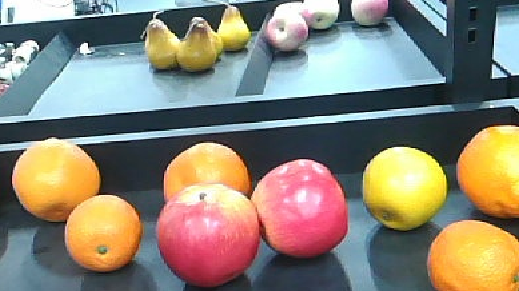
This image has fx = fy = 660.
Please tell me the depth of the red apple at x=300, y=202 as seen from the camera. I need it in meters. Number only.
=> 0.593
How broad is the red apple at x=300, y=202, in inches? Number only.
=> 3.1
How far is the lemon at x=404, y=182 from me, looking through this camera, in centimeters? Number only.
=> 63.1
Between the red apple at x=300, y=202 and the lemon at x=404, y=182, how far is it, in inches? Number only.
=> 4.3
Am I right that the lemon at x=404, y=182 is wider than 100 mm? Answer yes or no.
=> No
